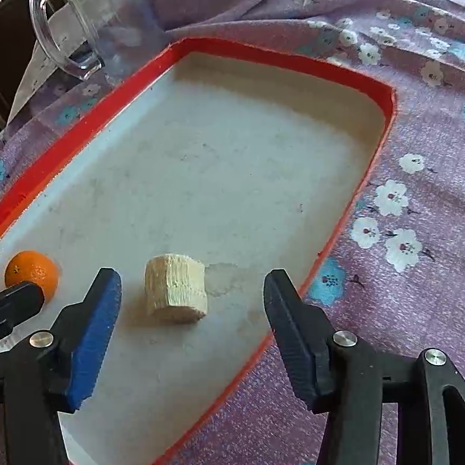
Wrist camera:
Query: Sweeping your gaze from the left side of the picture, which of the pale banana chunk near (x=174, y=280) or the small orange near (x=29, y=265) would you notice earlier?
Result: The small orange.
Query: From the camera's own point of view, is the small orange near (x=29, y=265) toward its right or left?
Result: Left.
